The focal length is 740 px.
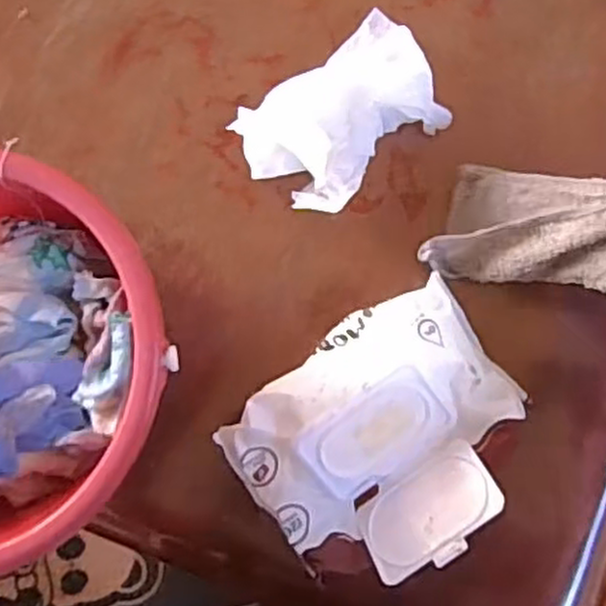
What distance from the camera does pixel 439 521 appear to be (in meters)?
0.471

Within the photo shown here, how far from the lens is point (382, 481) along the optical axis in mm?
499

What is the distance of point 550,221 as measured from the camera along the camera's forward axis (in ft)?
1.504

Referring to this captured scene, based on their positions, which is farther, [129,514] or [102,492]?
[129,514]

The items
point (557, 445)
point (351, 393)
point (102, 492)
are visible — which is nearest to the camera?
point (102, 492)

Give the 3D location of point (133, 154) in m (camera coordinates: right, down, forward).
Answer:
(-0.131, -0.116, 0.553)

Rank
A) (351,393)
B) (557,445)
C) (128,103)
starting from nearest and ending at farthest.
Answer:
1. (351,393)
2. (128,103)
3. (557,445)

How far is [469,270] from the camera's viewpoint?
0.528 meters

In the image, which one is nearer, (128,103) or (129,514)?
(128,103)

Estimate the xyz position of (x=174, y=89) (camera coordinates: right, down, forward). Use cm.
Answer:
(-10.0, -16.7, 55.5)

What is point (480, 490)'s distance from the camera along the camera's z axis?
1.539 ft

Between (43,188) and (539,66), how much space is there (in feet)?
1.233

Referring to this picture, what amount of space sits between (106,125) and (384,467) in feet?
1.050

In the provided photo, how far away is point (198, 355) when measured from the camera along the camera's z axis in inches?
22.80

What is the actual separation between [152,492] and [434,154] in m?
0.366

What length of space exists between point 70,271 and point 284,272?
7.09 inches

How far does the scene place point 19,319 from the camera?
405 mm

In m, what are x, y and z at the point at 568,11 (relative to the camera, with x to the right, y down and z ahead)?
(0.205, -0.226, 0.545)

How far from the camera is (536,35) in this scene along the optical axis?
547 millimetres

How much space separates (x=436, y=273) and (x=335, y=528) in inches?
6.99

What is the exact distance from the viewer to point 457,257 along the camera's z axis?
527mm

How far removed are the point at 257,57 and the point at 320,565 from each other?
0.360m
